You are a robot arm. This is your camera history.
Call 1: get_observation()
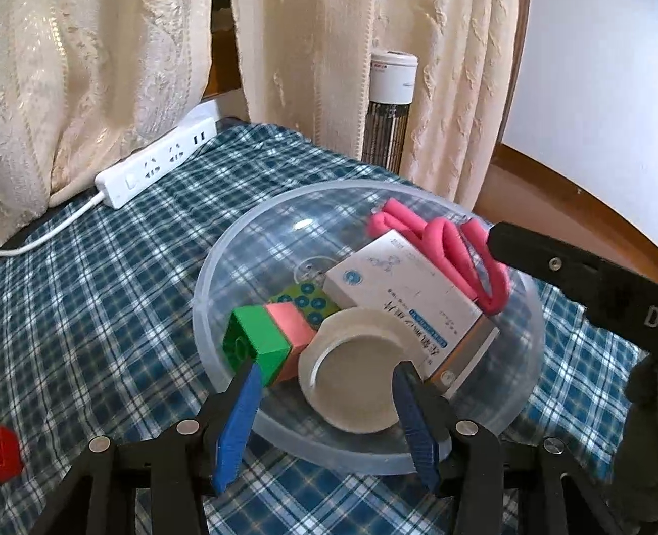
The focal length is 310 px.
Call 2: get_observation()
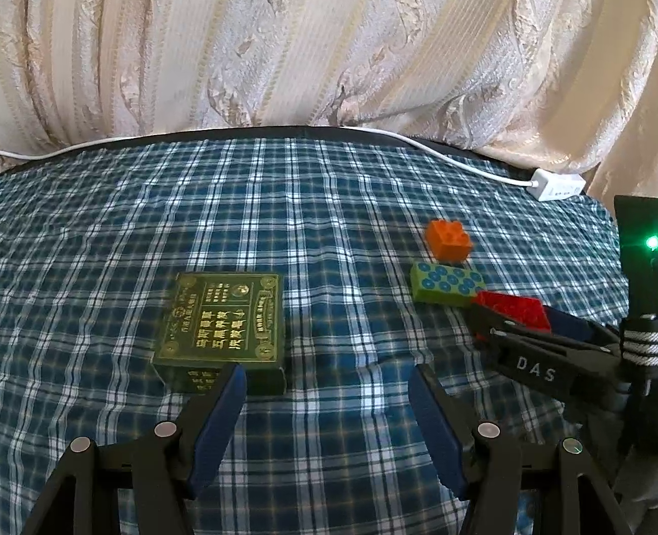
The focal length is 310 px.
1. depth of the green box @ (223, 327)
around 149 millimetres
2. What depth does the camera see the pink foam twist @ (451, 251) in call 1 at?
around 212 millimetres
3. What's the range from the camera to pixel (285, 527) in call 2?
around 110 millimetres
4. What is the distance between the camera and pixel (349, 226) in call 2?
around 270 millimetres
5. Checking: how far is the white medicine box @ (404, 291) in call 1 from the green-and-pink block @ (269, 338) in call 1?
around 83 millimetres
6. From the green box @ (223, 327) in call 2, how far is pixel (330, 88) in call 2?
around 348 millimetres
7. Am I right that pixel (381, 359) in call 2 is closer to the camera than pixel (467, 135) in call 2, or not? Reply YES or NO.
YES
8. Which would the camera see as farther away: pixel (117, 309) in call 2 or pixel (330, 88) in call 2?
pixel (330, 88) in call 2
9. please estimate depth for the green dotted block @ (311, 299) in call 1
around 194 millimetres
